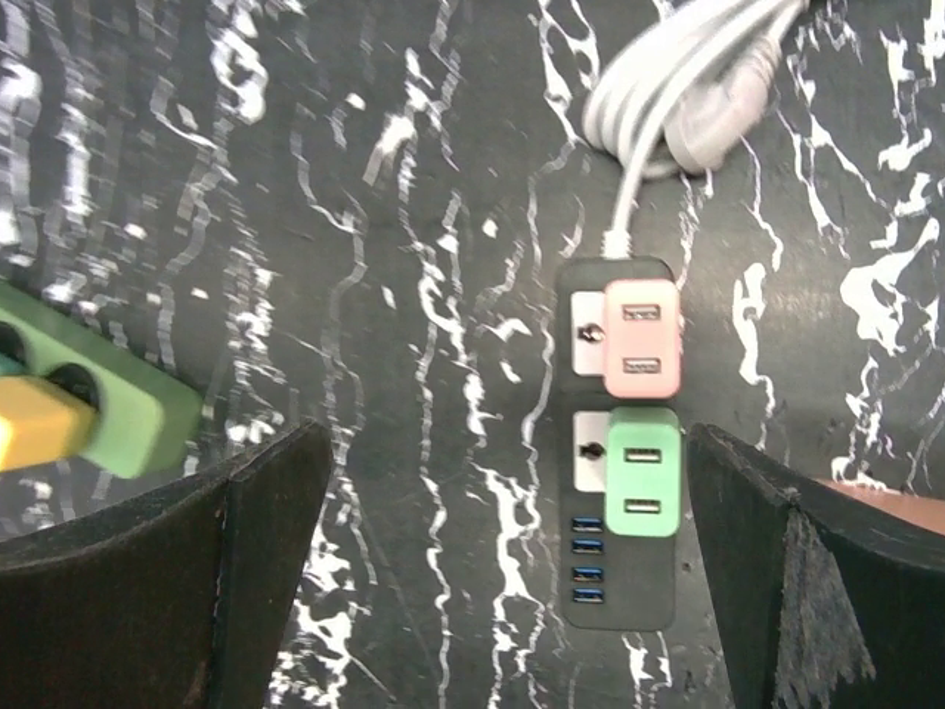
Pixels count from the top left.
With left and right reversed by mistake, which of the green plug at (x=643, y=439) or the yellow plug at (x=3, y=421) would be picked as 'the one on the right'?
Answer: The yellow plug.
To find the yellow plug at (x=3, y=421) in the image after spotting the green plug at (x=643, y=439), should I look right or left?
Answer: Left.
